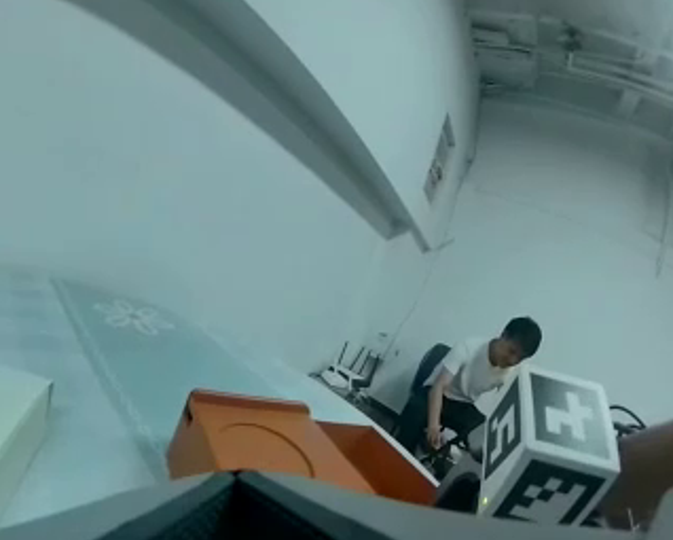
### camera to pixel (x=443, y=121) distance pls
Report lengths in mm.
around 2057 mm

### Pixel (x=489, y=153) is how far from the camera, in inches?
around 108.6 in

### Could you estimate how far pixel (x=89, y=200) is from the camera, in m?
around 0.570 m

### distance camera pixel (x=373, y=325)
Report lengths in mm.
around 2403 mm

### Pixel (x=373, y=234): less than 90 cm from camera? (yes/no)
no

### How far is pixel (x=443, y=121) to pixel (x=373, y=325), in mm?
around 1430 mm

